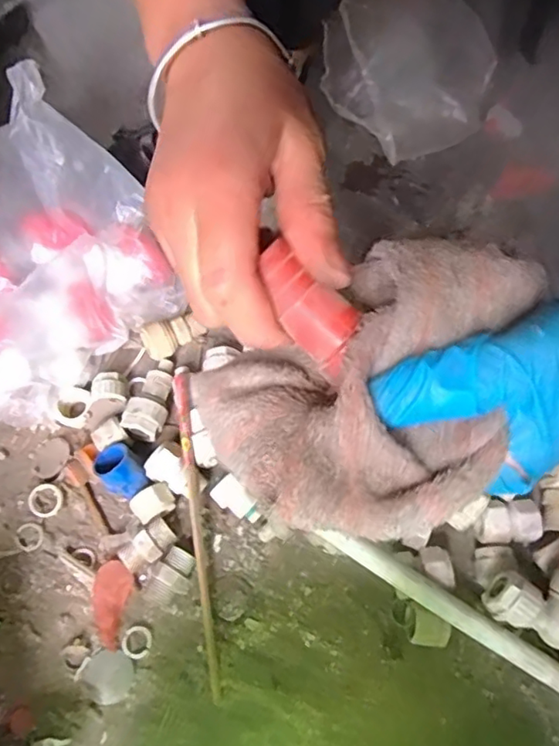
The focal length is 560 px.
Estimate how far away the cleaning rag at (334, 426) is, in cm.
21.7
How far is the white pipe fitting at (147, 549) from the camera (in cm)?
41.7
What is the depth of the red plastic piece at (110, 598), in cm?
40.3
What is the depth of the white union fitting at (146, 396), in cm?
45.7
